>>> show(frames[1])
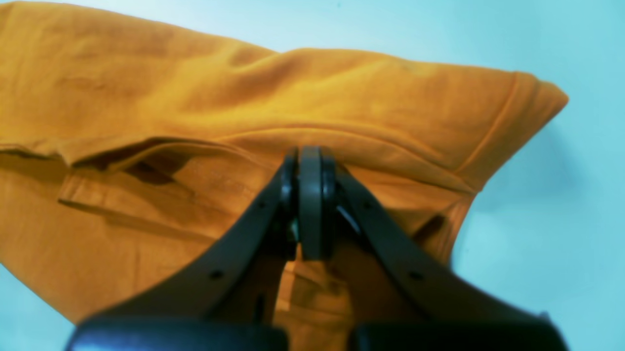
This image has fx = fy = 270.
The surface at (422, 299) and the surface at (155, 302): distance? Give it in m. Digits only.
0.050
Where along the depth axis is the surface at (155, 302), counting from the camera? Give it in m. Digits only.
0.049
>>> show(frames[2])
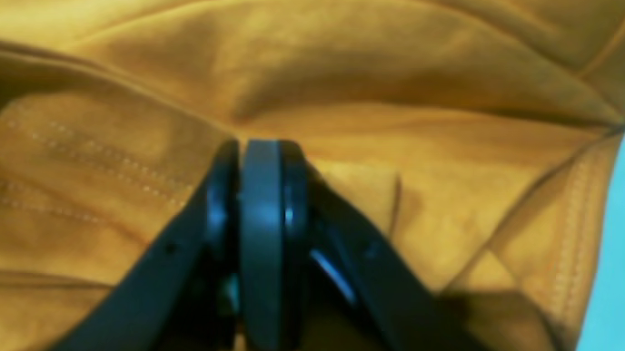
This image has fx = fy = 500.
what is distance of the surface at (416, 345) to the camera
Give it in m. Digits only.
0.064
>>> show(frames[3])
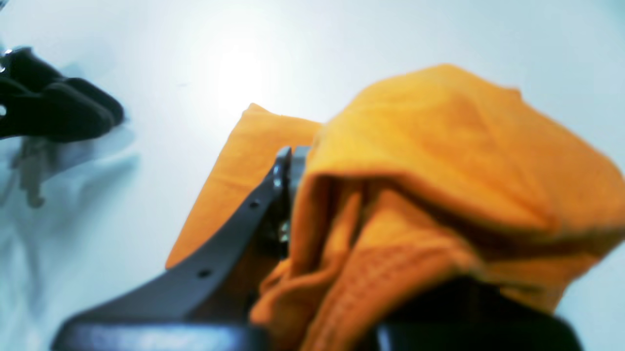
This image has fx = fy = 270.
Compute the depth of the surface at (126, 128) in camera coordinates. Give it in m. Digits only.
0.263
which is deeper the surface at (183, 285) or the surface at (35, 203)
surface at (35, 203)
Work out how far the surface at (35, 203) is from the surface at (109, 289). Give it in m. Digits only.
0.118
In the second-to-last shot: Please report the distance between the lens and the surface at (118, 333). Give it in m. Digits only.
0.063
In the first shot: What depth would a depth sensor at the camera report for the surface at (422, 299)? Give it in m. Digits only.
0.052
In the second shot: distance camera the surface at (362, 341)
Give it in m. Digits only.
0.074
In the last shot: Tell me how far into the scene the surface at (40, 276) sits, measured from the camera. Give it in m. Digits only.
0.221
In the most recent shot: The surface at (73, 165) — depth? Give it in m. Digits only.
0.254
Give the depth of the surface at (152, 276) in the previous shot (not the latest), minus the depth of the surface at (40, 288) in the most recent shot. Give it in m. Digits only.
-0.143
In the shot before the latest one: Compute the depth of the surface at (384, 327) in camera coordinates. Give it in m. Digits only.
0.067
